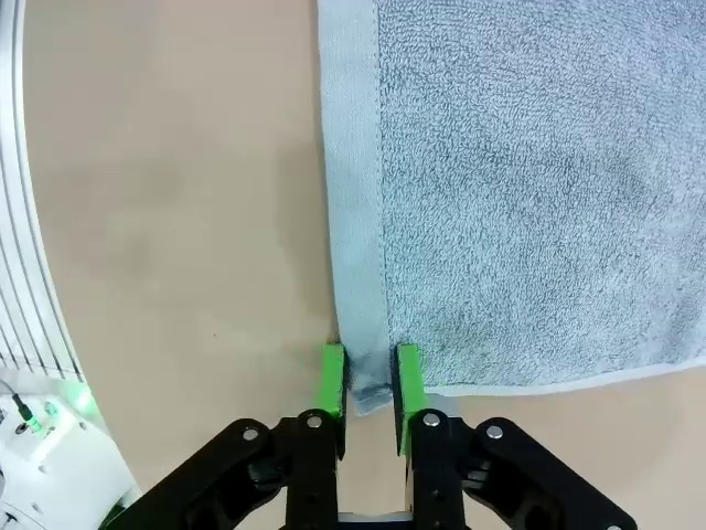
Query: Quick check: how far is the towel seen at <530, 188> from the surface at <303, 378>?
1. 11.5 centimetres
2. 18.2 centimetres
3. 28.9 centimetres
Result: 1
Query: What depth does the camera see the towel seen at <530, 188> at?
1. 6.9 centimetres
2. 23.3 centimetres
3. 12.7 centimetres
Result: 3
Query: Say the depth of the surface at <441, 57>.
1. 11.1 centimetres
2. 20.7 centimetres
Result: 1
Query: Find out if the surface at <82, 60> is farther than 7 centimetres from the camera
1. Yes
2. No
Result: 1
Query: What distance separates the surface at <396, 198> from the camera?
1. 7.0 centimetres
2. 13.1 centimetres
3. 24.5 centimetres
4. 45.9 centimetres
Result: 2
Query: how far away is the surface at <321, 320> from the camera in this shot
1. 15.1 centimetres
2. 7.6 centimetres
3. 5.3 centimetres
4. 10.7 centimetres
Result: 1
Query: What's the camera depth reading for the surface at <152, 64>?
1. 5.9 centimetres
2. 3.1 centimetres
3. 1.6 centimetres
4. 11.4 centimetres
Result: 4
